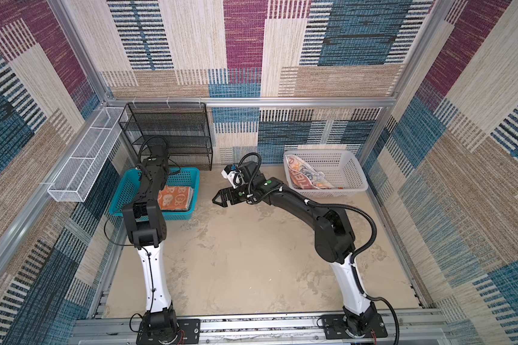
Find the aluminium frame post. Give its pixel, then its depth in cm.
(365, 156), 120.3 cm
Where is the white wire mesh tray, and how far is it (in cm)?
(95, 144), 83.0 cm
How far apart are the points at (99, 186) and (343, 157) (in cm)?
112.0
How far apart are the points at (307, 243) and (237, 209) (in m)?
0.34
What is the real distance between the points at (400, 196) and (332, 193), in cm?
26.9
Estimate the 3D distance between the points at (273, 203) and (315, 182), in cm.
49.3
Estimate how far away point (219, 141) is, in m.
1.15
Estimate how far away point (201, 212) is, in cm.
104.4
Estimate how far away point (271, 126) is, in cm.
109.1
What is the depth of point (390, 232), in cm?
102.2
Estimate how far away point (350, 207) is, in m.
0.52
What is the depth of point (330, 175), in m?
1.17
